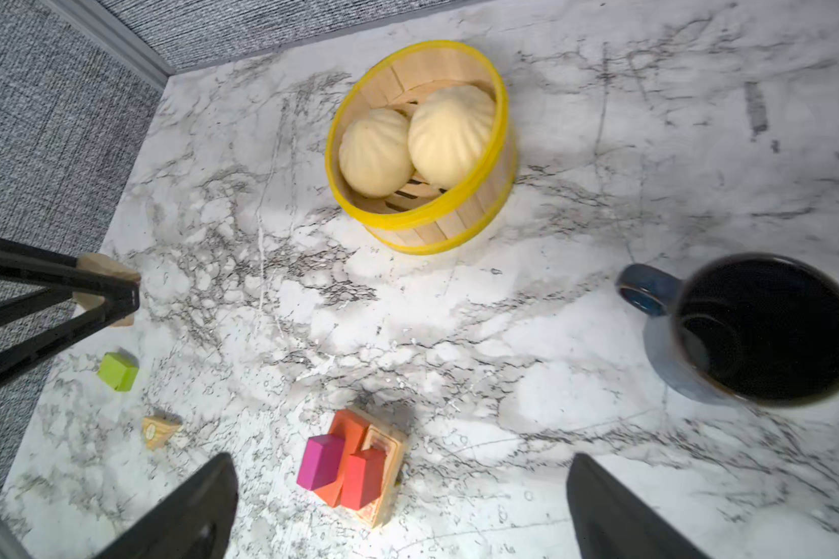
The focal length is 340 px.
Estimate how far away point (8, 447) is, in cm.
54.7
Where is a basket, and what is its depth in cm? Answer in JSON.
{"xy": [422, 220], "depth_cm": 25.6}
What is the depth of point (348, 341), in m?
0.323
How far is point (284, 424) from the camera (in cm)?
32.9
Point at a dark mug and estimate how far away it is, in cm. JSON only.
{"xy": [755, 329], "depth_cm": 19.1}
